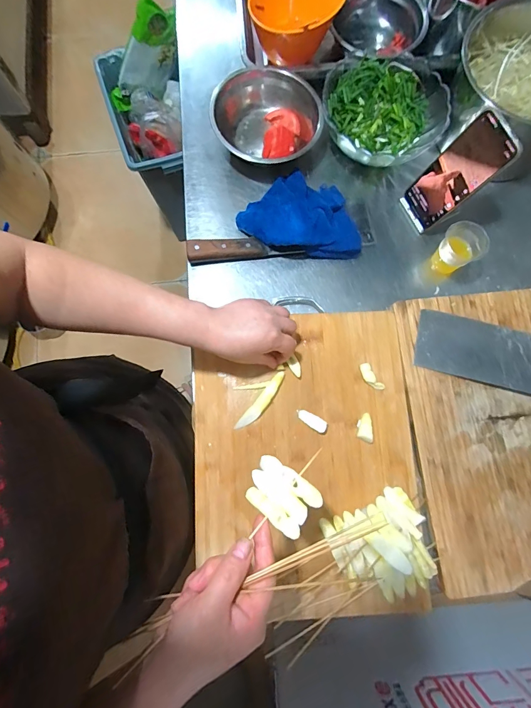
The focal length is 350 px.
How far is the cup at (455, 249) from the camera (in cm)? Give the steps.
Edge pixels: (428, 263), (485, 231)
Actual span across the line of sight ≈ 9.7 cm
Span in the image = √((485 − 428)² + (263 − 231)²) = 65 px
Depth = focal length × actual span / span in the image = 350 × 9.7 / 65 = 52.2 cm
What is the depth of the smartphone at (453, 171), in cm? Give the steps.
Edge pixels: (507, 126), (411, 223)
Actual span across the line of sight ≈ 19.4 cm
Span in the image = √((507 − 411)² + (223 − 126)²) = 136 px
Depth = focal length × actual span / span in the image = 350 × 19.4 / 136 = 49.9 cm
